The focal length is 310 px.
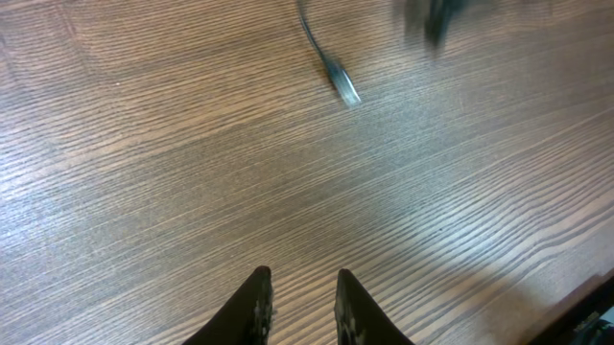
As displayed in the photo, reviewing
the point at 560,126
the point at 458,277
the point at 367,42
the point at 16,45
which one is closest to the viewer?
the point at 16,45

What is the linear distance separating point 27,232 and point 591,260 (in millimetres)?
588

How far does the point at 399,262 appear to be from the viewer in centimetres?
29.0

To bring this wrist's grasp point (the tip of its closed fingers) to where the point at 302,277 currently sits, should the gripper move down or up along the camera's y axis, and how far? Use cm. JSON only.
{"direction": "down", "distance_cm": 5.2}

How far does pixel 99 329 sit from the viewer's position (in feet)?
0.675

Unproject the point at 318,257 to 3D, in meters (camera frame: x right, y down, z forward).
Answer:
(0.009, 0.070, 0.260)

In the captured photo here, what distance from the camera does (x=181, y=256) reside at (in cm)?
22.1

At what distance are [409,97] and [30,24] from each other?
0.273 m

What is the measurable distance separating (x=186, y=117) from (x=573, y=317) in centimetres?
50.8

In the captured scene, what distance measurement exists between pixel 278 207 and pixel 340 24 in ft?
0.509

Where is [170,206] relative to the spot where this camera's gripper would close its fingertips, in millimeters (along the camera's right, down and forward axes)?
(-94, -11, 120)

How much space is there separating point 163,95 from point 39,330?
0.168 m

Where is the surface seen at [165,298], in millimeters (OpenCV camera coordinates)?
(-101, 89, 219)

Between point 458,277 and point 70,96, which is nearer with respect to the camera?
point 70,96

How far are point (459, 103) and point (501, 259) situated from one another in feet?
0.591

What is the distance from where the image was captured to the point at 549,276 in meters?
0.374

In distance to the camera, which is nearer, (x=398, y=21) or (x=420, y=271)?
(x=398, y=21)

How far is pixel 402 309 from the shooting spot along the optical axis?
0.296 m

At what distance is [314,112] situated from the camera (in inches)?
9.77

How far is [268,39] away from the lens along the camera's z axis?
0.231 metres

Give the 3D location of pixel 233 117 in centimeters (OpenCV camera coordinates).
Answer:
(-5.4, -4.1, 22.6)

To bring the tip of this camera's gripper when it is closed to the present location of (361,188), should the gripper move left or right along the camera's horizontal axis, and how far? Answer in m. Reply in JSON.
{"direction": "right", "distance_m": 0.047}

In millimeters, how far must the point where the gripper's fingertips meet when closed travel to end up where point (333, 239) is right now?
171

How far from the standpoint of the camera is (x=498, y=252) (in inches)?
13.30

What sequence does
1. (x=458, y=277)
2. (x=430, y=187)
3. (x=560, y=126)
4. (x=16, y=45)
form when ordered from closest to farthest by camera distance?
(x=16, y=45), (x=430, y=187), (x=458, y=277), (x=560, y=126)

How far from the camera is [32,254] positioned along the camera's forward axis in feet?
0.622

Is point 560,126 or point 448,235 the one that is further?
point 560,126
